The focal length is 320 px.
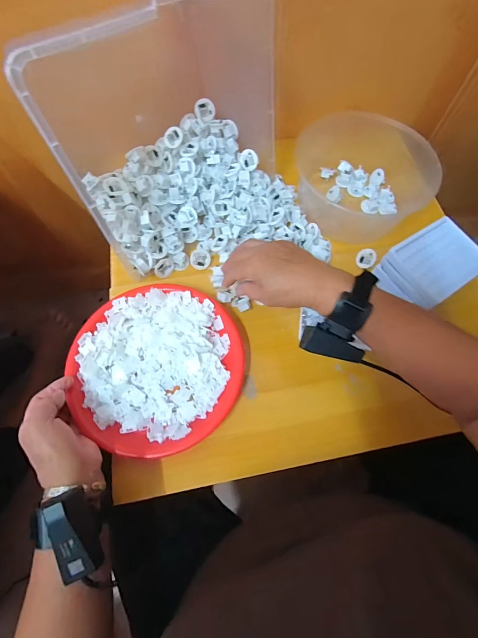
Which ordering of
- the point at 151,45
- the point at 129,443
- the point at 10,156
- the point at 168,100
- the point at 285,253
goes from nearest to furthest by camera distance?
1. the point at 285,253
2. the point at 129,443
3. the point at 151,45
4. the point at 168,100
5. the point at 10,156

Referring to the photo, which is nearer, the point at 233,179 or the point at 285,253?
the point at 285,253

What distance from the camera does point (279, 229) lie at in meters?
0.522

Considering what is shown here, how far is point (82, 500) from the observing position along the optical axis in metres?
0.294

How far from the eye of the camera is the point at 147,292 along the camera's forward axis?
0.470 meters

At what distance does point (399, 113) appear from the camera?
26.77 inches

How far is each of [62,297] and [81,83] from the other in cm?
54.3

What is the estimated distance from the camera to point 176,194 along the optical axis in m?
0.515

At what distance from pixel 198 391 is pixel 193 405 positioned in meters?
0.020

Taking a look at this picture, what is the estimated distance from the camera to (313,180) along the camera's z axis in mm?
599

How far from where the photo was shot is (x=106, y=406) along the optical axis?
41.8 cm

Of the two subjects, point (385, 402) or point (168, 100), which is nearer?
point (385, 402)

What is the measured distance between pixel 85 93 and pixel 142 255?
0.835ft

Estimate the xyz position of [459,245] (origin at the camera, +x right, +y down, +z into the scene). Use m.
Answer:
(0.330, -0.111, 0.466)

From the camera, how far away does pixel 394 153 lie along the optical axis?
2.065ft

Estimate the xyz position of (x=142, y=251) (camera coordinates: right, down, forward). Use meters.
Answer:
(-0.146, -0.103, 0.484)

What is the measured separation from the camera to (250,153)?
51.9 cm

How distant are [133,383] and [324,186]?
1.606ft

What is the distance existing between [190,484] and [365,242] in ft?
1.552

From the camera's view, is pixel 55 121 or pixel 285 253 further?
pixel 55 121

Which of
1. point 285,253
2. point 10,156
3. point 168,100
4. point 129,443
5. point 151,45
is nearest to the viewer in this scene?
point 285,253

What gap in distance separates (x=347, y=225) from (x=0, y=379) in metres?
0.941

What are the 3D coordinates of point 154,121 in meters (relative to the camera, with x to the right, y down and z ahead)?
(-0.144, -0.337, 0.536)
